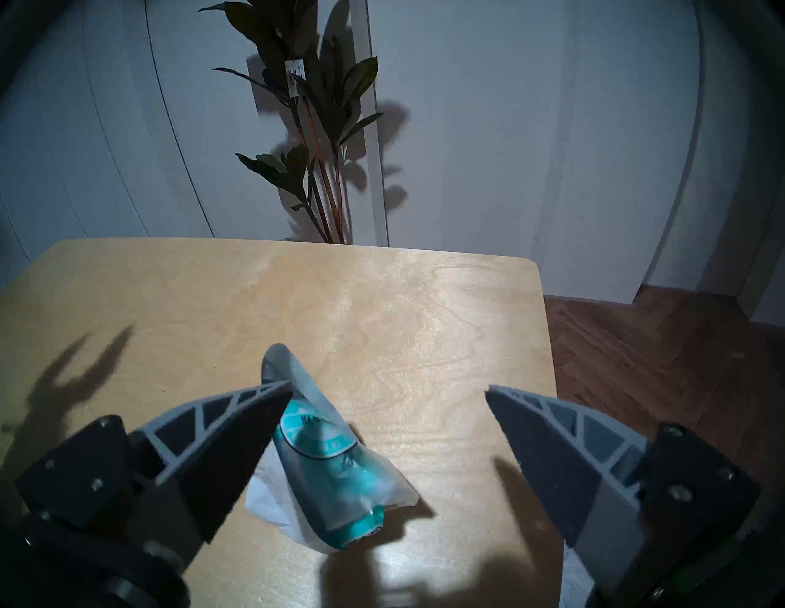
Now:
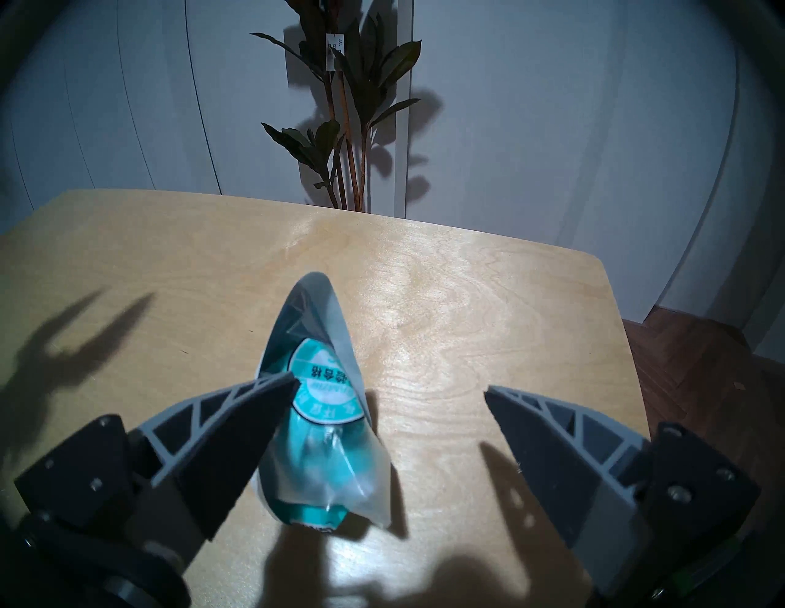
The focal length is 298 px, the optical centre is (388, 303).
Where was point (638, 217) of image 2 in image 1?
[612, 201]
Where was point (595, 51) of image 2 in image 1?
[551, 41]
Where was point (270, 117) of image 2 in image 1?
[243, 146]
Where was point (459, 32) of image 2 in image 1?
[415, 42]
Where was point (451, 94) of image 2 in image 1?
[416, 104]
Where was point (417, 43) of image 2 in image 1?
[374, 59]
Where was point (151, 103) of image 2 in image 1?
[129, 143]
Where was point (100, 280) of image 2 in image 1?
[92, 331]
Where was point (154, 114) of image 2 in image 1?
[133, 152]
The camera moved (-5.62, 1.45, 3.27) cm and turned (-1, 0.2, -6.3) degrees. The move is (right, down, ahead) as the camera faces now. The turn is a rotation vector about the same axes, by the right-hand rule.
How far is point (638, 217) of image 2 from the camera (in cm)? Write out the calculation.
In image 1: (612, 201)
Lens distortion: too large to triangulate
Estimated depth ≈ 104.9 cm
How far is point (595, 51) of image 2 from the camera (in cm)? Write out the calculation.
In image 1: (551, 41)
Lens distortion: too large to triangulate
Estimated depth ≈ 88.1 cm
